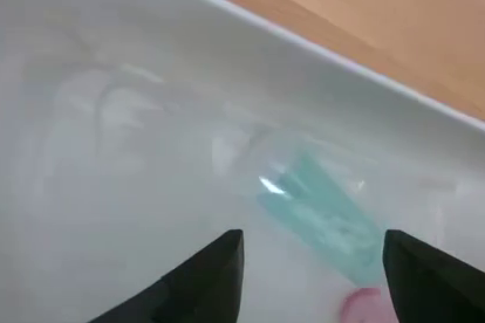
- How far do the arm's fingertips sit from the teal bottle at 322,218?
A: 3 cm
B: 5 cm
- B
